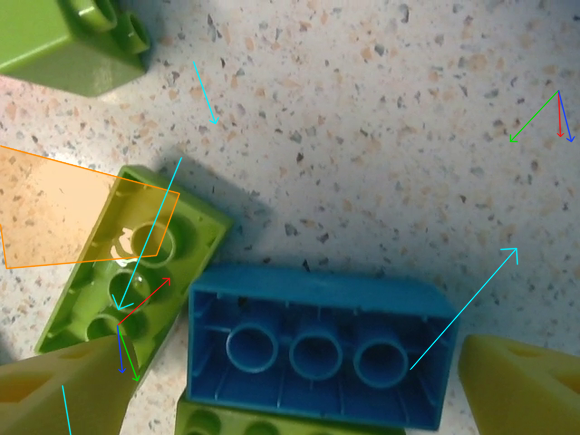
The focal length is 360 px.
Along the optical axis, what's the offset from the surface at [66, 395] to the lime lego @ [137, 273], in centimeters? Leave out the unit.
3.0
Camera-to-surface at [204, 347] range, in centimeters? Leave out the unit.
9.4
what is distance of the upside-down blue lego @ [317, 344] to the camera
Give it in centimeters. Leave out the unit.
9.5
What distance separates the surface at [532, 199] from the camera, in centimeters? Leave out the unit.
9.7
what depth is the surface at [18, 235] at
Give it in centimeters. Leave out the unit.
11.2
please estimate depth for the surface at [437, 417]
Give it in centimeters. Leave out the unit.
8.6
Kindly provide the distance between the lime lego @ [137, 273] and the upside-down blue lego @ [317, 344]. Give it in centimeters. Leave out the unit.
5.2
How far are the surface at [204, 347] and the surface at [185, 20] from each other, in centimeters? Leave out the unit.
8.9
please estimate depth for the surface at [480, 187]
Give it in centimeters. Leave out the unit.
9.8
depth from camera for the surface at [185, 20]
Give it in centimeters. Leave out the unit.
9.6
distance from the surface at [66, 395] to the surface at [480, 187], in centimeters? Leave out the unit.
10.9
